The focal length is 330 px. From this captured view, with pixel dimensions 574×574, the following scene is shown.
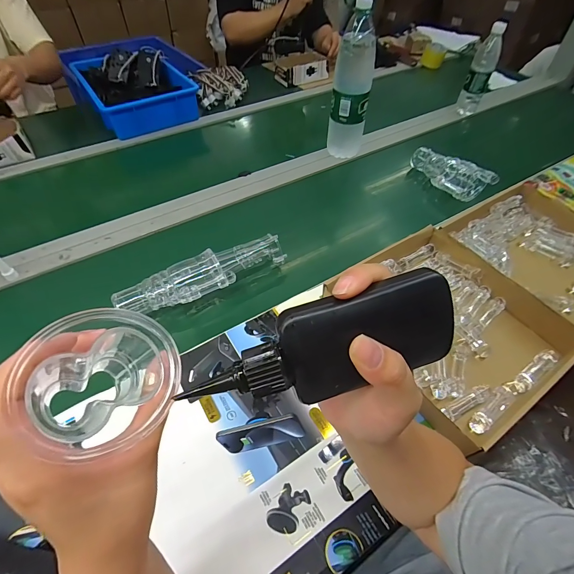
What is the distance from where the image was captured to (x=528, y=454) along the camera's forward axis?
721 mm

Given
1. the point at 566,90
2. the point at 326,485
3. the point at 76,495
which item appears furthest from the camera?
the point at 566,90

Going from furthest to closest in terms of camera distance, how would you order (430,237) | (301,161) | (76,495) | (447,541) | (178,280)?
(301,161) → (430,237) → (178,280) → (447,541) → (76,495)

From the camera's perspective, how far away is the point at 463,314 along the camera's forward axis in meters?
0.541

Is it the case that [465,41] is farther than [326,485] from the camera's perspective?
Yes

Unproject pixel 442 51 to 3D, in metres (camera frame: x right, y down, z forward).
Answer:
(0.624, -0.942, 1.320)

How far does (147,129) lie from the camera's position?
92.8cm

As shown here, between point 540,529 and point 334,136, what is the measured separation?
2.753 feet

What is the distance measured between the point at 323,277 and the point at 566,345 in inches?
15.60

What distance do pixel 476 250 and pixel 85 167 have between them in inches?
57.38

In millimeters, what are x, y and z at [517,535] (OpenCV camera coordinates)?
(176, 190, 251)

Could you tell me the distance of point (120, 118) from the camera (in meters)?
0.884

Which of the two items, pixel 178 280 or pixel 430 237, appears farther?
pixel 430 237

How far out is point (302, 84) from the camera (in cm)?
118.0

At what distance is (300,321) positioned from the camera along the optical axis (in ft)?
0.517

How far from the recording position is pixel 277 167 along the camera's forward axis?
0.848m

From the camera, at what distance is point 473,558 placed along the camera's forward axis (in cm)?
27.2

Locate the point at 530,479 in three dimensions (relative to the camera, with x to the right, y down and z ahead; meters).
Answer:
(0.514, 0.405, 0.694)

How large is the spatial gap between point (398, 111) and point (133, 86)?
50.38 inches

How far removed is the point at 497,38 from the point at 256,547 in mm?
1314

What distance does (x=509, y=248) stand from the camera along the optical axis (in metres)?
0.678

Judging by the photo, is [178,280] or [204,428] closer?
[204,428]

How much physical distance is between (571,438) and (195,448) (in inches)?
32.18
